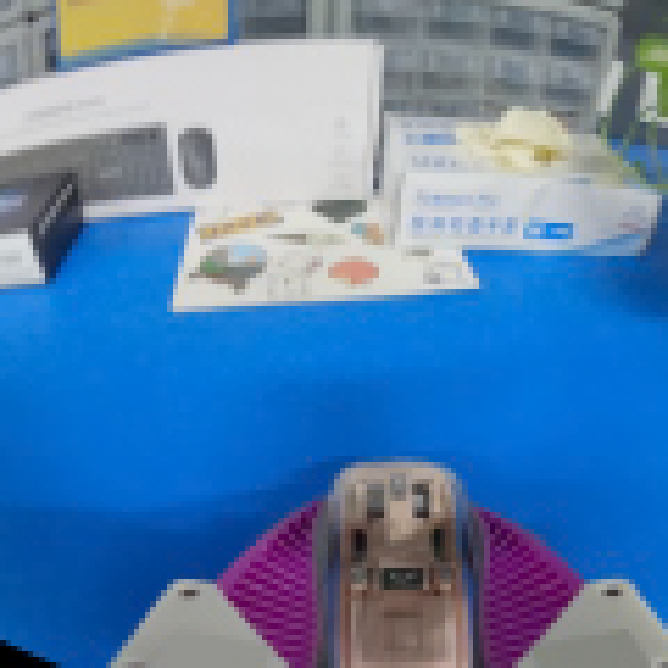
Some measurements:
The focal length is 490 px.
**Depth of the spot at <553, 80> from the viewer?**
It's about 402 mm away.

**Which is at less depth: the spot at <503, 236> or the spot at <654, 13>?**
The spot at <503, 236>, I think.

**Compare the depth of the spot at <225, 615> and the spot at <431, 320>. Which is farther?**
The spot at <431, 320>, by depth.

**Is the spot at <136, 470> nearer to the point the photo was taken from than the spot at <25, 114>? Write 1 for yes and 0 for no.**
1

